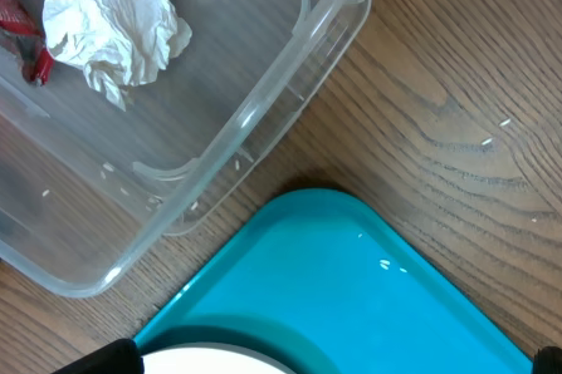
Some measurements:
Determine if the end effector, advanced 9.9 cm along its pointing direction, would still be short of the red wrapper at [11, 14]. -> Yep
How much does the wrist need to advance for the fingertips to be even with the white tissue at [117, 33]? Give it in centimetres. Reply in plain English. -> Estimated 13.4 cm.
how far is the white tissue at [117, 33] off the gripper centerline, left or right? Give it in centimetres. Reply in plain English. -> Estimate: 10.2 cm left.
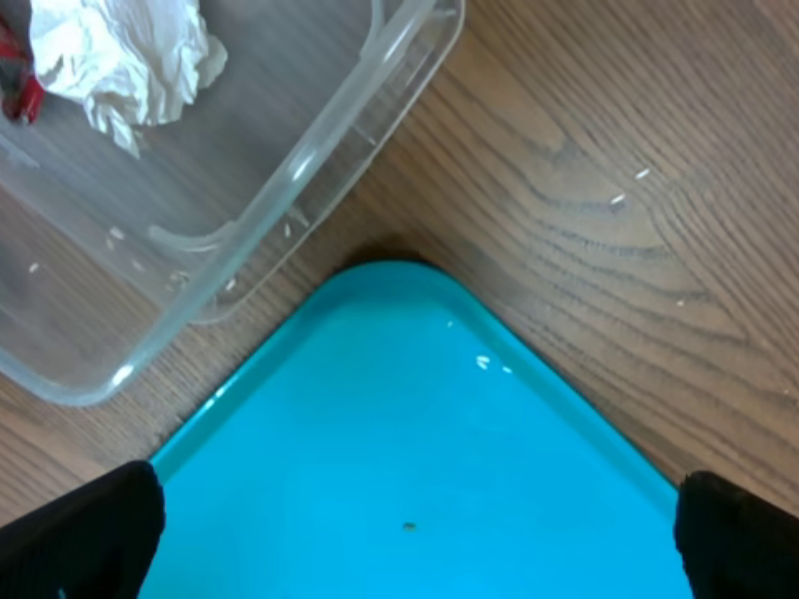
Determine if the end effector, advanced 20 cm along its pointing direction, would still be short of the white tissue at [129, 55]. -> Nope
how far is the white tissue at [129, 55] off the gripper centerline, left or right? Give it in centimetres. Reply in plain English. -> Estimate: 10.3 cm left.
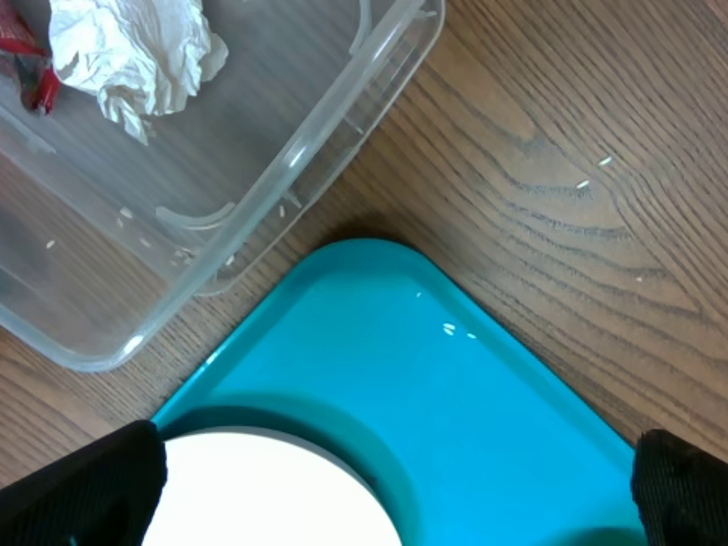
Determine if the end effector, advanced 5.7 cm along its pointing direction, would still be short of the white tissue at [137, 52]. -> Yep
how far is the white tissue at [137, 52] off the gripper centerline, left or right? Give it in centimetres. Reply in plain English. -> Estimate: 10.2 cm left.
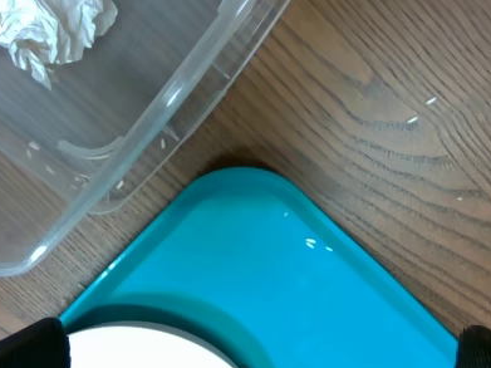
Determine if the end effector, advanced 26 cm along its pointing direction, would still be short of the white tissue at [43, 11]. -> Nope
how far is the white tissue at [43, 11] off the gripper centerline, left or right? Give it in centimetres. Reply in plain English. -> Estimate: 10.2 cm left.
